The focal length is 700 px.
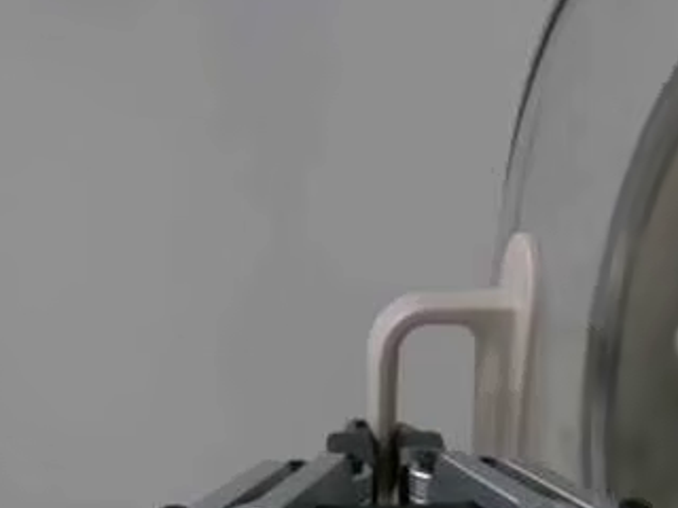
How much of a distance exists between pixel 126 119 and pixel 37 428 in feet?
0.870

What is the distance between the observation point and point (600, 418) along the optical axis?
0.358m

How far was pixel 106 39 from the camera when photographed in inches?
21.37

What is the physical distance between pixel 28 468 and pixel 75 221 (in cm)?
21.3

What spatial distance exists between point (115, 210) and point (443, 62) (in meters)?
0.282

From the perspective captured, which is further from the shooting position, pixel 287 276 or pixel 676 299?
pixel 287 276

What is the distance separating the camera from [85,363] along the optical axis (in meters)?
0.568

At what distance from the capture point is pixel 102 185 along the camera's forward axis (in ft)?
1.816

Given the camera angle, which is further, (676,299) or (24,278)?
(24,278)

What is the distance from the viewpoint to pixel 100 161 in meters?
0.552

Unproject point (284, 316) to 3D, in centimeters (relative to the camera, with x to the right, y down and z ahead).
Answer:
(-4.3, 5.0, 56.0)

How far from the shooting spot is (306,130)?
545 millimetres

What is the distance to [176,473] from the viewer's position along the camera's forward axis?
1.889 feet

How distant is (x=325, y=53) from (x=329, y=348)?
23.0cm

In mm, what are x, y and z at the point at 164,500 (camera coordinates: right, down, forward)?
(-147, 207, 578)

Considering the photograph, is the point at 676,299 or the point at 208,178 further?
the point at 208,178

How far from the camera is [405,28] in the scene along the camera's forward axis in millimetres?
535
